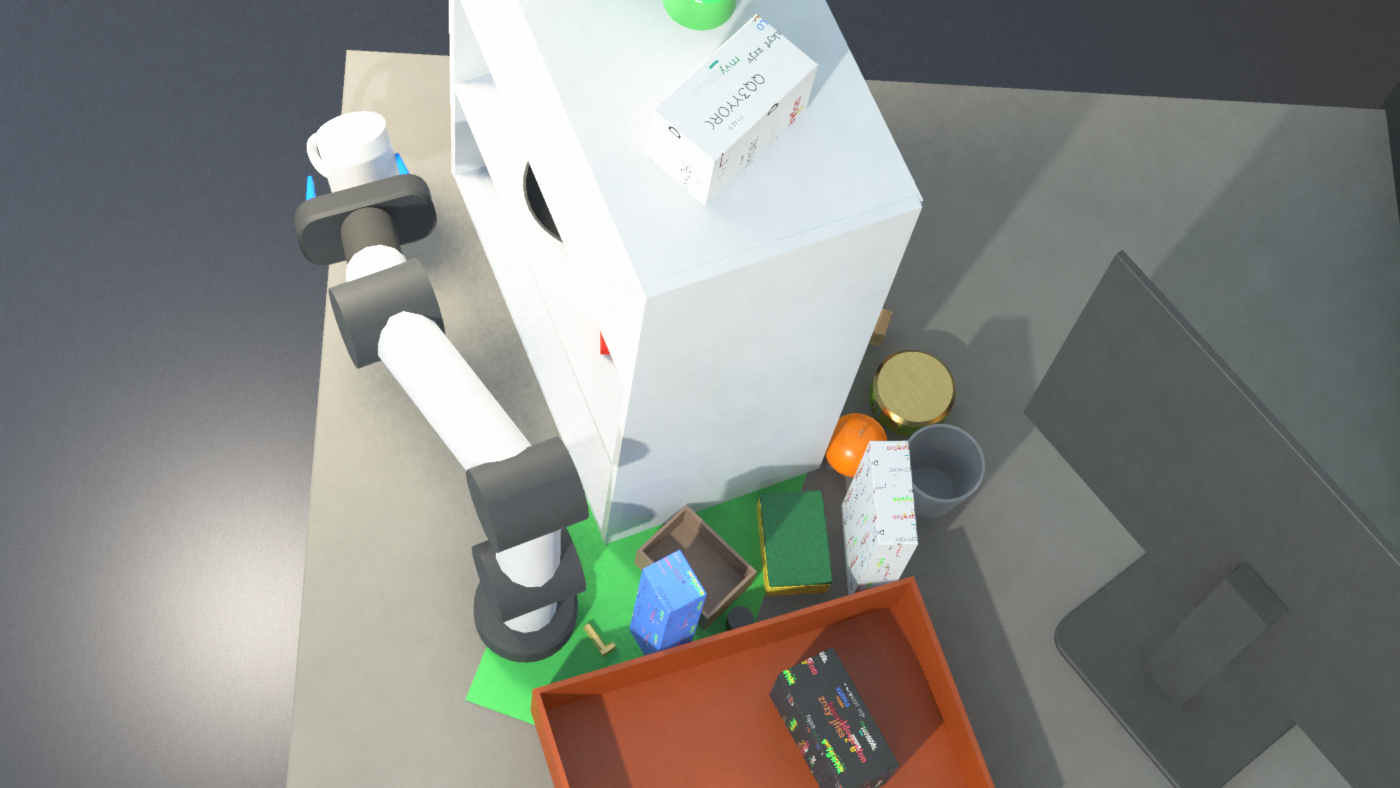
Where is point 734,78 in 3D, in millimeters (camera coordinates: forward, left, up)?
(1720, -26, 238)

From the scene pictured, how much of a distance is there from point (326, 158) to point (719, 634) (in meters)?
0.600

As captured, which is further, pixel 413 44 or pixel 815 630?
pixel 413 44

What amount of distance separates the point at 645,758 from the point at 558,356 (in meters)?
0.419

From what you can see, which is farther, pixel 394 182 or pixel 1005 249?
pixel 1005 249

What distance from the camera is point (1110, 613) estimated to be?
2.254 m

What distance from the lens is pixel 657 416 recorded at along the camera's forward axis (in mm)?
1967

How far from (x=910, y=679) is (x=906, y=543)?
7.60 inches

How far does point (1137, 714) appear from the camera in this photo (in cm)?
221.6

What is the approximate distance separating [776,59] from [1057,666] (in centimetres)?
78.4

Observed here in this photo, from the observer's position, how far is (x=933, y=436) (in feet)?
7.389

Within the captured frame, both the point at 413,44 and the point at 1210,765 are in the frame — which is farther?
the point at 413,44

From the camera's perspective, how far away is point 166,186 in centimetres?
302.8

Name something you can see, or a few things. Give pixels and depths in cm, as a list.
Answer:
- tray (703, 558): 224.2 cm
- cup (943, 468): 229.8 cm

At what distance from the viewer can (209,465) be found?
9.456ft

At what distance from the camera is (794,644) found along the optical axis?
2.217 m

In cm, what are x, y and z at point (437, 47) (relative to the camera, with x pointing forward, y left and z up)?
(314.9, 36.3, 47.9)

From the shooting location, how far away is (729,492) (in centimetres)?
224.9
